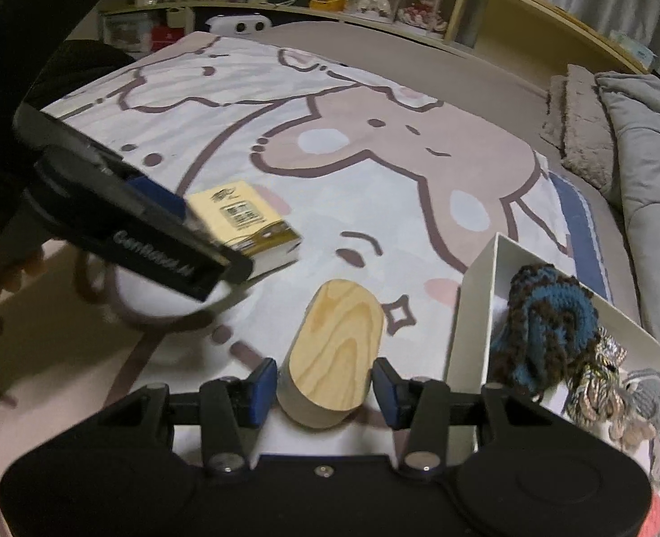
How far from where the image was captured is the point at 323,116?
0.38m

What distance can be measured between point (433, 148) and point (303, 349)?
329 millimetres

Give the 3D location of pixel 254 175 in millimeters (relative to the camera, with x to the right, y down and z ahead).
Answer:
(-66, -82, 283)

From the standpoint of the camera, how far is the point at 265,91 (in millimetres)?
405

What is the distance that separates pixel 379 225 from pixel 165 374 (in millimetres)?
197

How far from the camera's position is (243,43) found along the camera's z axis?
1.684 feet

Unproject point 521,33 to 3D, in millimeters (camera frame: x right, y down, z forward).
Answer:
(672, -836, 815)

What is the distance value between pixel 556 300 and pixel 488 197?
187mm

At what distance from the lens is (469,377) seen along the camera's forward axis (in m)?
0.15

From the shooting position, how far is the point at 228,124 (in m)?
0.33

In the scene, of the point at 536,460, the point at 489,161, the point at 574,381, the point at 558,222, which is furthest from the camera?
the point at 489,161

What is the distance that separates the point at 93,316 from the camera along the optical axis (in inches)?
6.73

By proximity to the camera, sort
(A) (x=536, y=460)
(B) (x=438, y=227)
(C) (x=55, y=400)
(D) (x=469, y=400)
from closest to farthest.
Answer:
(A) (x=536, y=460)
(D) (x=469, y=400)
(C) (x=55, y=400)
(B) (x=438, y=227)

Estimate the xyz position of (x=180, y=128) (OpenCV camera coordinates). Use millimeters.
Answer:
(-162, -154, 316)

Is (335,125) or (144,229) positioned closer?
(144,229)

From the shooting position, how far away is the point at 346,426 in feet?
0.55

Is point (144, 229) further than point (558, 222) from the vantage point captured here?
No

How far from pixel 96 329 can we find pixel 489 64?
1.11 metres

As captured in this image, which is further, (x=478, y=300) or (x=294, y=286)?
(x=294, y=286)

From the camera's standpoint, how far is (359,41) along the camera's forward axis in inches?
27.82

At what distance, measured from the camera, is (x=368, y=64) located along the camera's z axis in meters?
0.58

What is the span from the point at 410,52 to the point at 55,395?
930mm

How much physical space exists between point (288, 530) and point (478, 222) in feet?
1.03
